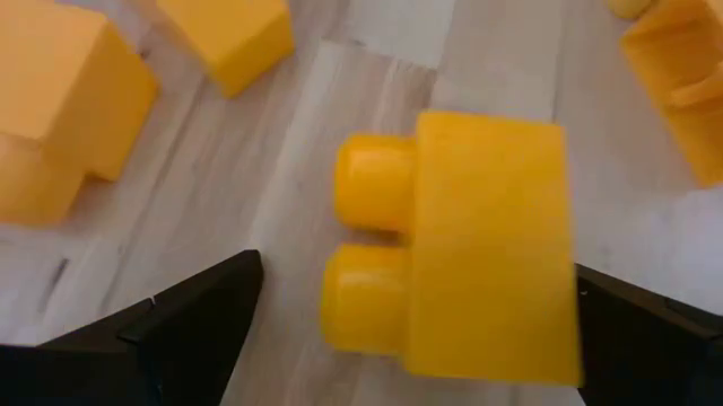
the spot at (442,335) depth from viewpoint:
7.9 centimeters.
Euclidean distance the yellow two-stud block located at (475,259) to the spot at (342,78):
8.3 centimeters.
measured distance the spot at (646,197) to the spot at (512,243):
7.7 centimeters.
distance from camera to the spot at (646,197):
12.6 centimeters.
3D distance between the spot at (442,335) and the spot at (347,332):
2.2 centimeters.
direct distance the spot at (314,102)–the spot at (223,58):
3.2 centimeters.
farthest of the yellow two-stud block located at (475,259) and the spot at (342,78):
The spot at (342,78).
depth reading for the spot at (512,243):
8.4 centimeters.
